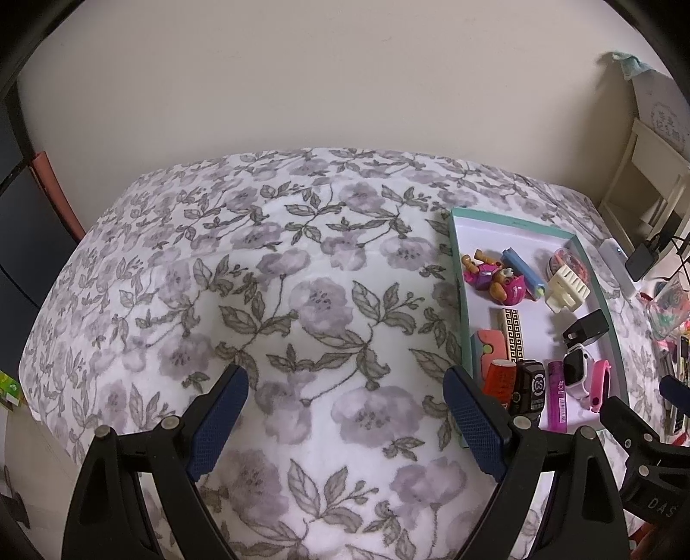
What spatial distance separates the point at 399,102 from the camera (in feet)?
1.36

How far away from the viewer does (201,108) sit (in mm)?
458

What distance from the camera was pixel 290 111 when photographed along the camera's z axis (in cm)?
46.4

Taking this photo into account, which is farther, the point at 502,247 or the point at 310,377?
the point at 502,247

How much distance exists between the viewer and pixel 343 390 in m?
0.23

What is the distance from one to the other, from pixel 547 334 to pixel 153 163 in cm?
100.2

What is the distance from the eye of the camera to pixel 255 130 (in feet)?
1.65

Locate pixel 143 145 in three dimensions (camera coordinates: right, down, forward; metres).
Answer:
(-0.607, -0.457, 0.531)

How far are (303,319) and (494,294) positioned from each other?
209mm

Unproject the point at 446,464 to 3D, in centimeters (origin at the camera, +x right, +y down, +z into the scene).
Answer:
(8.9, 14.7, 18.5)

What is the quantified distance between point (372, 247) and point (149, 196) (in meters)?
0.56

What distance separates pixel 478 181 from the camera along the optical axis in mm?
420

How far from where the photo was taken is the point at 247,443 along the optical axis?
0.671 feet

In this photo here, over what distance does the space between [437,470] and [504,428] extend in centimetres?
16.2

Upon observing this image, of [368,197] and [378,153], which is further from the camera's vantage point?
[378,153]

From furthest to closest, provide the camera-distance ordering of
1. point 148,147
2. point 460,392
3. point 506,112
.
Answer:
point 148,147
point 506,112
point 460,392

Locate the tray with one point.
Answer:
(457,280)

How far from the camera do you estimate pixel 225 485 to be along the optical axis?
0.18 metres
